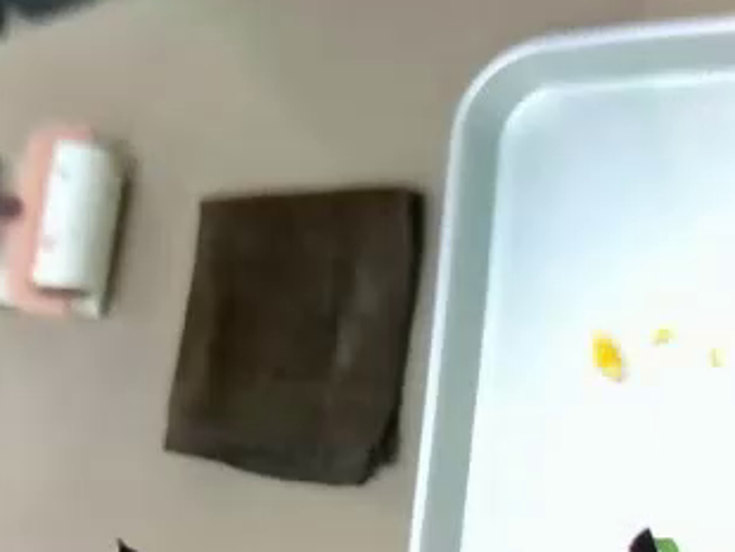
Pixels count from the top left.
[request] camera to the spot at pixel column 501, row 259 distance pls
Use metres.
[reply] 0.439
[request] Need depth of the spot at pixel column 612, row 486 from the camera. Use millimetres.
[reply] 385
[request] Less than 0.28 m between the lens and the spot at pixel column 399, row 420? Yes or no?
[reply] no
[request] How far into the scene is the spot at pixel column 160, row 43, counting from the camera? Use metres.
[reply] 0.631
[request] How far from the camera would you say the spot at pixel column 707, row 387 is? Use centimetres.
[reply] 37.2
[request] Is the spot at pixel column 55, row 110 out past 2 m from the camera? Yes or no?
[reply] no
